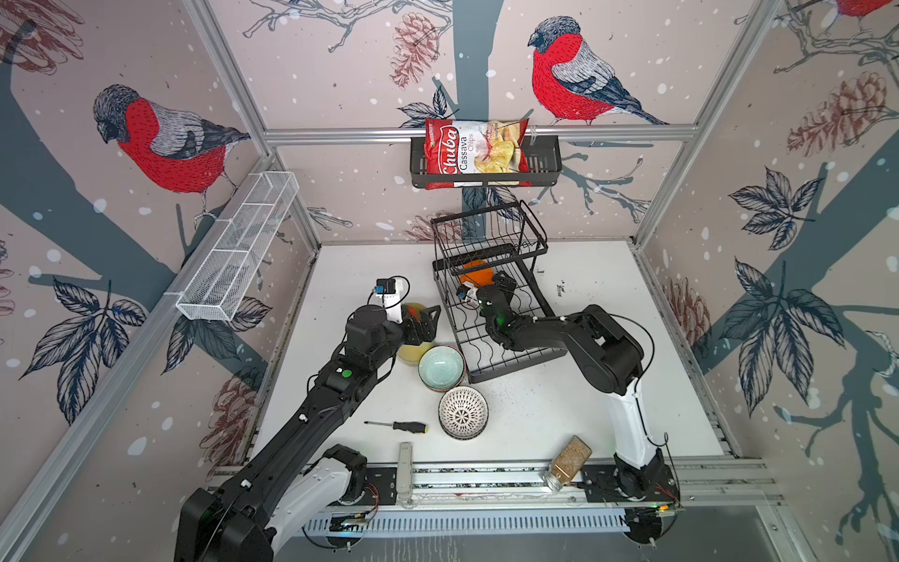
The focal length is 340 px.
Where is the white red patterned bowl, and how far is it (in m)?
(460, 408), 0.817 m
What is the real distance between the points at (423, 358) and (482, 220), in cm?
54.7
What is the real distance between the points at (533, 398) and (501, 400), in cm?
8.4
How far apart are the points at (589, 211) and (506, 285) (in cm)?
49.3
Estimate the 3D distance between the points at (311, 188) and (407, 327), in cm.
66.9
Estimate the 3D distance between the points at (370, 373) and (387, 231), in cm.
74.1
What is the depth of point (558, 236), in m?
1.27
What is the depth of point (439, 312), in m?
0.75
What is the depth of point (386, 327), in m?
0.59
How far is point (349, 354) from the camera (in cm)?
59.4
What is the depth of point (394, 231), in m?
1.25
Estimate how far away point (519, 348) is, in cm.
77.0
